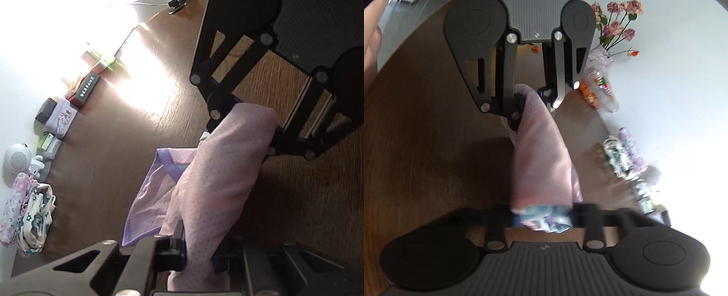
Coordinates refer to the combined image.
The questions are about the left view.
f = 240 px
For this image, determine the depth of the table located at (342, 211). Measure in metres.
0.128m.
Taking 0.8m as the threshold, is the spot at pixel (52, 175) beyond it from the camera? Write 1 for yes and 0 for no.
0
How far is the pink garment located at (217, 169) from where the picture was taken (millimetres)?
Roughly 111mm from the viewpoint.
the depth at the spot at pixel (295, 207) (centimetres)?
15.3cm or so.
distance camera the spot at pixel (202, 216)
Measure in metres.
Somewhere near 0.101m.
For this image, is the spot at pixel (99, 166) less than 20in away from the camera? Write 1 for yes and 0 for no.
1
